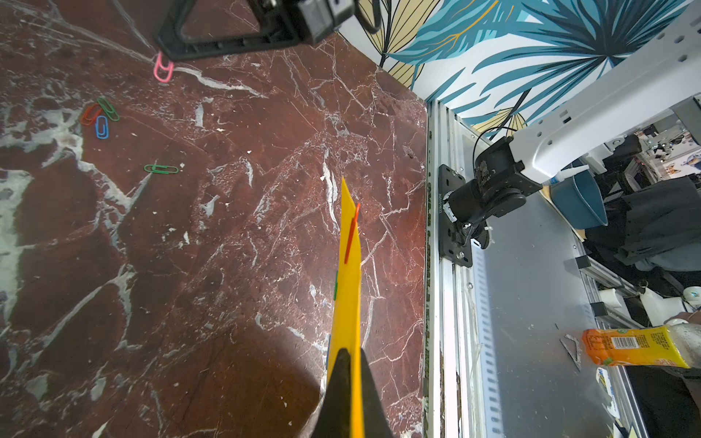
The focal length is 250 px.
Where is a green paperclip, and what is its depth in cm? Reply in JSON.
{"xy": [103, 102], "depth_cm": 25.1}
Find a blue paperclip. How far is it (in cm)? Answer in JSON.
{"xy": [103, 134], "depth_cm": 24.0}
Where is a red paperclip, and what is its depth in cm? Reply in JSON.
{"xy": [159, 66], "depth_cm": 29.6}
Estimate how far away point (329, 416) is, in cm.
6.3
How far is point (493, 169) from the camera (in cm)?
37.2
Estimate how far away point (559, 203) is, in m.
0.717
